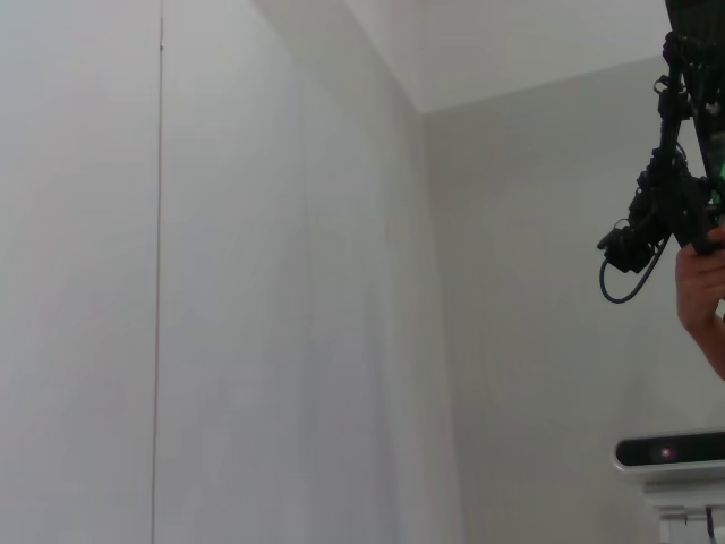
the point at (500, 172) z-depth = 70.9 in
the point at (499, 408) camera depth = 65.3 in
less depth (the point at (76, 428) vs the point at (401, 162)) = the point at (76, 428)
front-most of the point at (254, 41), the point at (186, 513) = the point at (186, 513)
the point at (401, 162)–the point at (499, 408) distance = 24.9 in
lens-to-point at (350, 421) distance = 43.2 in
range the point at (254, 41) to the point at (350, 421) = 23.6 in
